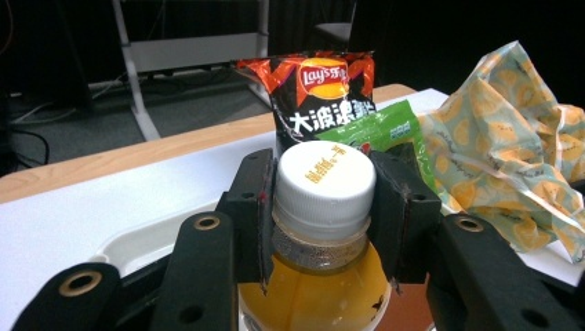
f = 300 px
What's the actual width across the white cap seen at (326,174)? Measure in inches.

roughly 1.1 in

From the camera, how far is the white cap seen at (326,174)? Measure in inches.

roughly 3.6 in

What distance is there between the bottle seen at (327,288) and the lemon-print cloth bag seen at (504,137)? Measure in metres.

roughly 0.315 m

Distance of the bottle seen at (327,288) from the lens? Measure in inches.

roughly 3.7 in

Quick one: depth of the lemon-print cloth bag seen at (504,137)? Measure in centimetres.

roughly 31.5 cm

